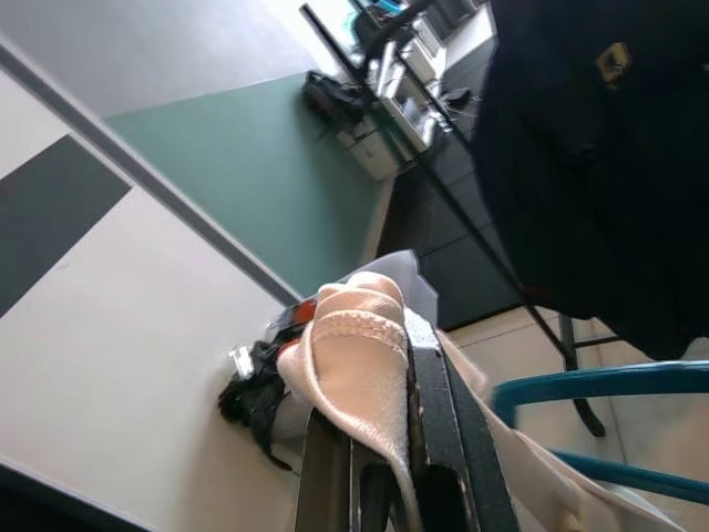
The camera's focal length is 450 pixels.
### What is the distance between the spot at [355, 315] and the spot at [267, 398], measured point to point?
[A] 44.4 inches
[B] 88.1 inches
[A] 44.4 inches

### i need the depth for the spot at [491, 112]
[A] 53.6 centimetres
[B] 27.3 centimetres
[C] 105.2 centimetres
[A] 53.6 centimetres

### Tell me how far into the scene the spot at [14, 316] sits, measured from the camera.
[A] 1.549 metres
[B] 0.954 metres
[B] 0.954 metres

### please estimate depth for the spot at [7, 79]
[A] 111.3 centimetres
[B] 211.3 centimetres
[A] 111.3 centimetres

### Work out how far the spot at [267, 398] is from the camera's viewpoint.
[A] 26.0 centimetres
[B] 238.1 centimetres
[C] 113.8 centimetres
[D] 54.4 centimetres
[C] 113.8 centimetres

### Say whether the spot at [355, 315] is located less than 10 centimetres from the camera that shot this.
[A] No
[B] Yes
[B] Yes

